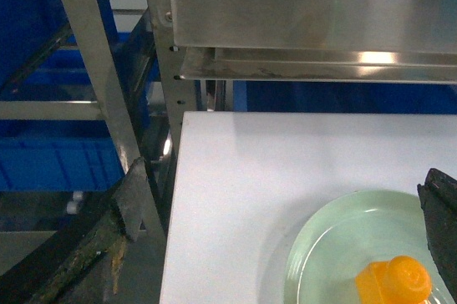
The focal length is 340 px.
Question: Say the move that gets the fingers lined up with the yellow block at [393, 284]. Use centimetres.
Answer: right by 7.7 cm and down by 12.1 cm

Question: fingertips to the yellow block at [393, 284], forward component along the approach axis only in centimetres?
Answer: approx. 4.4 cm

